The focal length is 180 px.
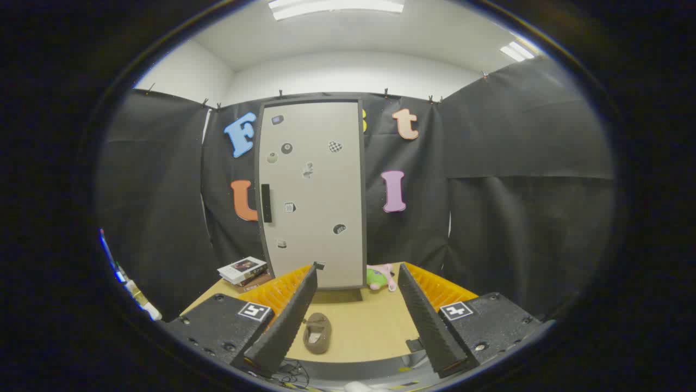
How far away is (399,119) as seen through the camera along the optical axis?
1.208 metres

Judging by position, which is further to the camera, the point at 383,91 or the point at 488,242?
the point at 383,91

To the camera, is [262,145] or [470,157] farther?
[470,157]

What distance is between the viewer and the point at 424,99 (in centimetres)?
120.2

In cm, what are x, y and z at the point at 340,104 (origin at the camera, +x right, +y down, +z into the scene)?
(-4.3, -36.5, 52.0)

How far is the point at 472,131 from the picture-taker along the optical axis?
0.811 m

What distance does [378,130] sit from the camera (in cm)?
122.9

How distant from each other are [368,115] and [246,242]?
1.417m

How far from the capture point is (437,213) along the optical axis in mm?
1264

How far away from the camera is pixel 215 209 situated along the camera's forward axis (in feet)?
3.288

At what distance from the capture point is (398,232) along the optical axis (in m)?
1.314

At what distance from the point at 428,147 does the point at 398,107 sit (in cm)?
44.7

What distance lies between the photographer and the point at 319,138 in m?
0.523

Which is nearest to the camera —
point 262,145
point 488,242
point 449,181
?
point 262,145

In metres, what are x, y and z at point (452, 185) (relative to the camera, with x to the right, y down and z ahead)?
(0.706, -0.102, 1.099)

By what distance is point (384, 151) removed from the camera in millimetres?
1233

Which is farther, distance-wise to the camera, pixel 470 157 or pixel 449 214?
pixel 449 214

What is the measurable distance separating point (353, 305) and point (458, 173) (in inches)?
42.74

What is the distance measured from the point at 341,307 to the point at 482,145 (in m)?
1.200

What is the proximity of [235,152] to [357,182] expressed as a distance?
1.038 m

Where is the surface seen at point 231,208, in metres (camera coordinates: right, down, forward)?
(-0.873, 0.085, 1.033)

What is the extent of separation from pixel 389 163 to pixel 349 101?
802 mm

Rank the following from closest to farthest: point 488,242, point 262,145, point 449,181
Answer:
point 262,145, point 488,242, point 449,181
